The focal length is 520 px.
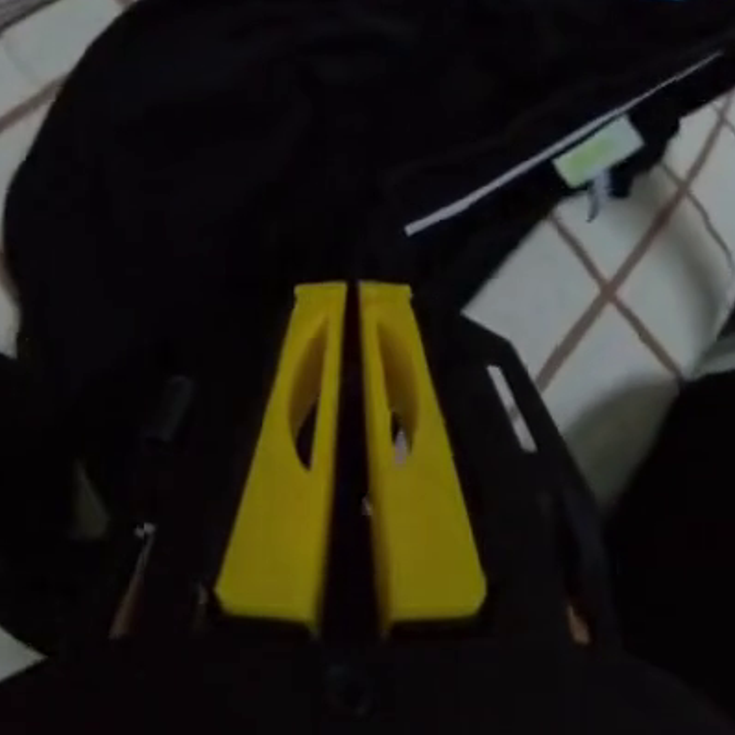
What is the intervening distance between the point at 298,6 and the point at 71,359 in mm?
300

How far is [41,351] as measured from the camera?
0.275 meters

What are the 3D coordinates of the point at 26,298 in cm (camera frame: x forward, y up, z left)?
(27.0, 3.7, 20.6)

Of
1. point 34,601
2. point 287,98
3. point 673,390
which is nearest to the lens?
point 34,601

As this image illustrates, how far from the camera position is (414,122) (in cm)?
37.3

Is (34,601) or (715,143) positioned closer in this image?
(34,601)

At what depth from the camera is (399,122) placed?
0.370 m

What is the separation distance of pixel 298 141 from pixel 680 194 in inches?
18.91

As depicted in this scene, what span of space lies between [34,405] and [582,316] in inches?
17.83

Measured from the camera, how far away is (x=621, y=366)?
0.477 m

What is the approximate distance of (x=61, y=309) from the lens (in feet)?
0.890

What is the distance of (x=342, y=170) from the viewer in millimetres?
351

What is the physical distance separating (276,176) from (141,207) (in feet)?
0.305

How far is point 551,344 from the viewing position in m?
0.446

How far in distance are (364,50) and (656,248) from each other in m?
0.381

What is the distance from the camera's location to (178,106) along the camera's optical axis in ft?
0.941

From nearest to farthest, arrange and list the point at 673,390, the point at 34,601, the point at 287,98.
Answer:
the point at 34,601
the point at 287,98
the point at 673,390

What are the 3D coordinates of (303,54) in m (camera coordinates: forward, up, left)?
(0.337, 0.232, 0.046)

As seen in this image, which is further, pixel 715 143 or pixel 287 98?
pixel 715 143

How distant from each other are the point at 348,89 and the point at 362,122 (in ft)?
0.097

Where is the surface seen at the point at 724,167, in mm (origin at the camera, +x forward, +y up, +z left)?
(590, 260, -506)

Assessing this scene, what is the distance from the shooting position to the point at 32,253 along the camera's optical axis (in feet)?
0.870
